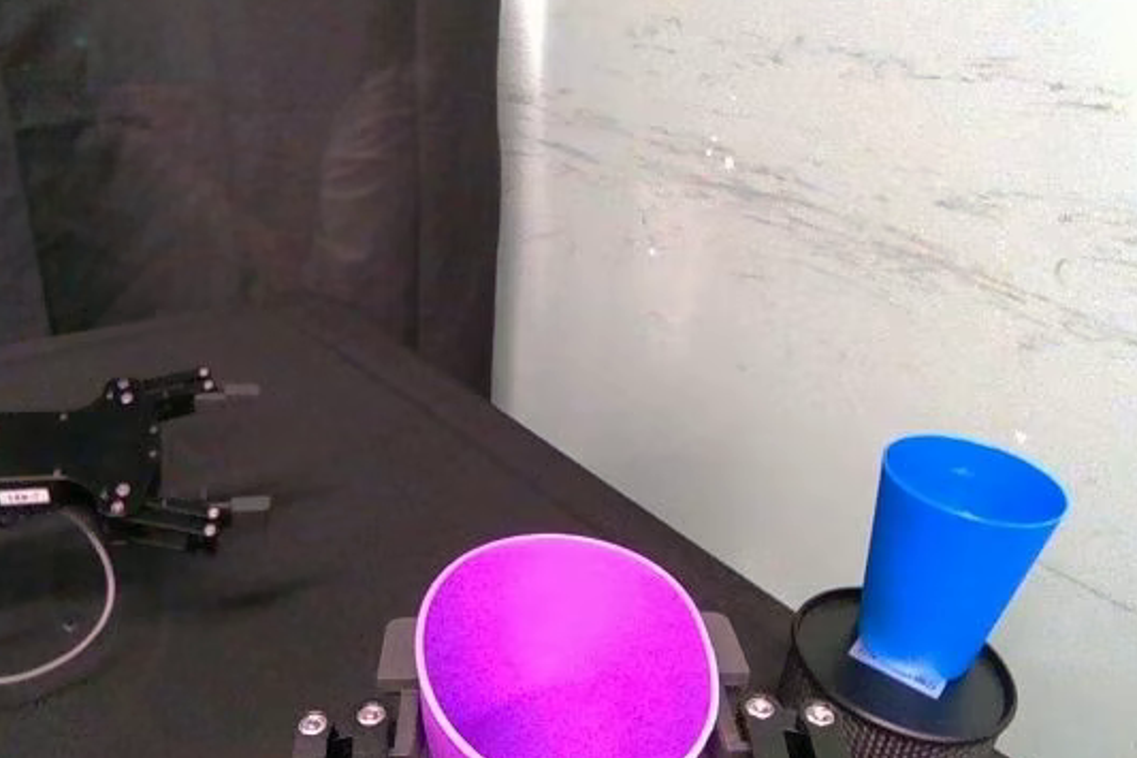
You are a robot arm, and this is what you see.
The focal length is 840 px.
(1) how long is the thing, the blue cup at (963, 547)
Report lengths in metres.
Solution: About 0.094 m.
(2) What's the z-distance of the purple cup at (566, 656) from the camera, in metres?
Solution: About 0.168 m.
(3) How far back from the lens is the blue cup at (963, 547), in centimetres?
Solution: About 29.2 cm.
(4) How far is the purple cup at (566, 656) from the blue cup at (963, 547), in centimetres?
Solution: About 19.4 cm.
